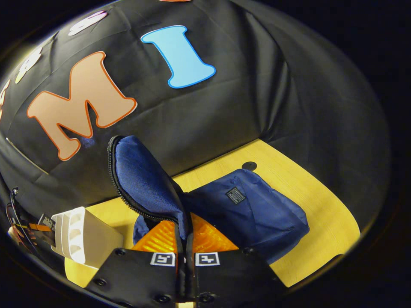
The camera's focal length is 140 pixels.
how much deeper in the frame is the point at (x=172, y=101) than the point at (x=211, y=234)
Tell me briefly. The gap is 27.2 cm.
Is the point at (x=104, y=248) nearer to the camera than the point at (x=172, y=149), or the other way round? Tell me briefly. The closer one is the point at (x=104, y=248).
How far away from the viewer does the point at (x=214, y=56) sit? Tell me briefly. It's about 31.8 cm away.
